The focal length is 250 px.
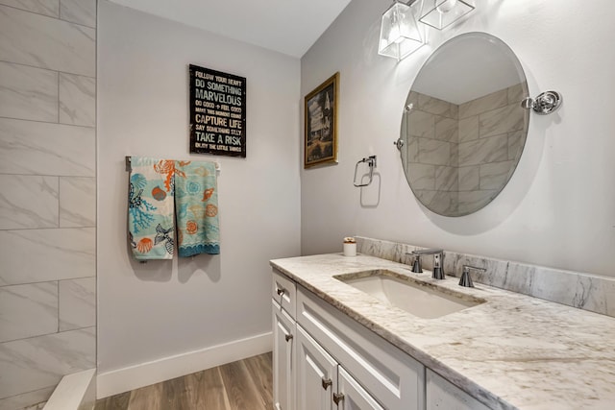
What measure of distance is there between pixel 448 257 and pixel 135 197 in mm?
1772

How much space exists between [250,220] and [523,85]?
178 centimetres

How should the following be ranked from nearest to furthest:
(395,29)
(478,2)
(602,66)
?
1. (602,66)
2. (478,2)
3. (395,29)

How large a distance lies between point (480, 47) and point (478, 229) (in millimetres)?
676

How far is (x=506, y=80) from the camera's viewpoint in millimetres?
865

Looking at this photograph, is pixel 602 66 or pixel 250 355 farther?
pixel 250 355

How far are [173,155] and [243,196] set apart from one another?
57 centimetres

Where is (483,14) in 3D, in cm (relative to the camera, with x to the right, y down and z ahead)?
(64, -69, 92)

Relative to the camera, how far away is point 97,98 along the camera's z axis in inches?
62.5

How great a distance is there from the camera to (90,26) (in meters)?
1.56

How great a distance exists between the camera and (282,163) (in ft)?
7.17

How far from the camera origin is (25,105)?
1.43 m

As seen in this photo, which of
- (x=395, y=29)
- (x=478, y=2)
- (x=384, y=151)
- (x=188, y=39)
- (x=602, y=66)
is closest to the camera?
(x=602, y=66)

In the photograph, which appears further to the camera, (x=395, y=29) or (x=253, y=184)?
(x=253, y=184)

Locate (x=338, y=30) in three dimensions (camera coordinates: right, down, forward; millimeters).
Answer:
(214, -1196, 1740)

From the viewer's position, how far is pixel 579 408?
0.35 metres

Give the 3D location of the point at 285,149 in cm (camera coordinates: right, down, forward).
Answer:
(-19, -48, 220)

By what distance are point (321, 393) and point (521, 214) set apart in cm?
90

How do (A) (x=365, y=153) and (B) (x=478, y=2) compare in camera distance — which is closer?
(B) (x=478, y=2)

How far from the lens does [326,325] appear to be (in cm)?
87

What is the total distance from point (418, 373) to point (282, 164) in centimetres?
186

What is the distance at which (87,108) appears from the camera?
1555mm

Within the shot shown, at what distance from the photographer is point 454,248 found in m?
1.03
